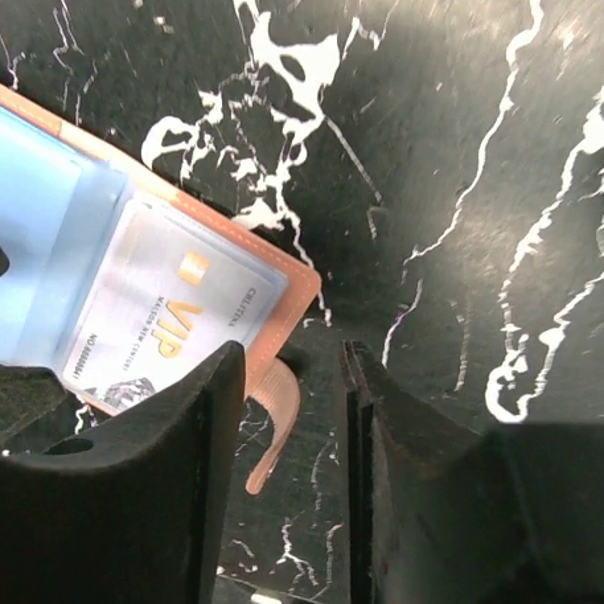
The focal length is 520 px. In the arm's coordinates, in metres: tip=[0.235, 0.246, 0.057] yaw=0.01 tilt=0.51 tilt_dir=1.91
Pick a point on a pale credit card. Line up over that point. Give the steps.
Pale credit card: at (171, 296)
Going straight down, the gripper lands at: (309, 300)
Gap right in the image ≈ -0.049 m
Gap up in the image ≈ -0.001 m
Image right, in the arm's axes = (cos(yaw), sin(yaw)) = (cos(0.01), sin(0.01)) = (1.000, 0.010)
Image up, in the arm's axes = (-sin(yaw), cos(yaw)) = (-0.010, 1.000)
Move = gap right × image right + gap up × image up = -0.049 × (1.000, 0.010) + (-0.001) × (-0.010, 1.000) = (-0.049, -0.001) m
Target = tip + move = (0.235, 0.246) + (-0.049, -0.001) = (0.186, 0.245) m
Length of the move = √((-0.049)² + (-0.001)²) = 0.049 m
Lined up before the move (within 0.02 m)? 0.049 ≥ 0.02, so no
